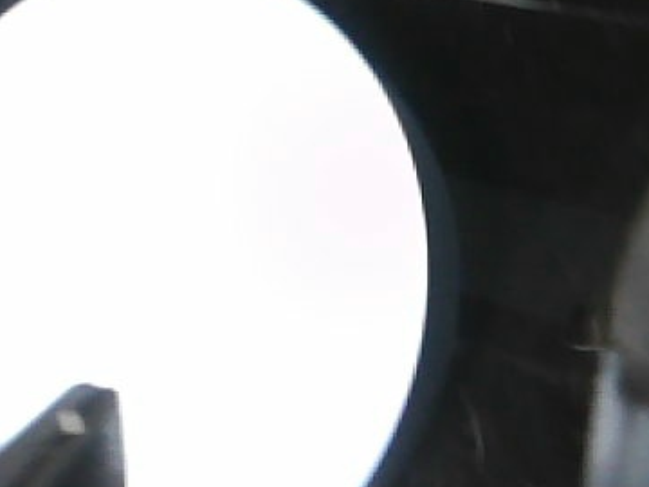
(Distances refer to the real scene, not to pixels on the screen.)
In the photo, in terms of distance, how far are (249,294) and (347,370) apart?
3.8 cm

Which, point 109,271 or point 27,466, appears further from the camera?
point 109,271

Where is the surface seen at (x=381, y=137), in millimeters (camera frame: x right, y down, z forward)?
(16, -29, 241)

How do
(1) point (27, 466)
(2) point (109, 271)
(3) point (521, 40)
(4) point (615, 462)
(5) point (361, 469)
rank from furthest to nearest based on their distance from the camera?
(2) point (109, 271)
(3) point (521, 40)
(5) point (361, 469)
(4) point (615, 462)
(1) point (27, 466)

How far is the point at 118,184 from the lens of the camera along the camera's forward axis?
283 millimetres

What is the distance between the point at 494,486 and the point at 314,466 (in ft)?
0.160

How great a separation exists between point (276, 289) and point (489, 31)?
0.098 metres

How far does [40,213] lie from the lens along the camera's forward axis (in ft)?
0.949

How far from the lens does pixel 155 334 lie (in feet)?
0.892

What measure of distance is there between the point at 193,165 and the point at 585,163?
0.116 m

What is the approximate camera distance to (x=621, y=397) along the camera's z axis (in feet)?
0.344

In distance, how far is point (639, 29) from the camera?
0.798 ft

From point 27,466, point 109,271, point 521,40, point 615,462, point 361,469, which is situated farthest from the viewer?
point 109,271

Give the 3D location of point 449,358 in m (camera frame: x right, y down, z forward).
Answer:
(0.035, 0.032, 0.250)

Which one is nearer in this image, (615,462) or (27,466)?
(27,466)

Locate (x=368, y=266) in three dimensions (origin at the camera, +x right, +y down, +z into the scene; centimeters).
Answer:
(1.2, 0.6, 24.2)

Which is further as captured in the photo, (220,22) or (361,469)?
(220,22)

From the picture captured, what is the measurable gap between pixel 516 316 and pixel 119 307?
120mm

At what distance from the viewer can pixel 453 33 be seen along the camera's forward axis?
0.260 meters

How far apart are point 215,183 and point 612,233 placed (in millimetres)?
116

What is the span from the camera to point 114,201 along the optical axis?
28.2 cm

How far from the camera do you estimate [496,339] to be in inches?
9.68

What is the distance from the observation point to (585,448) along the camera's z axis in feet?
0.770
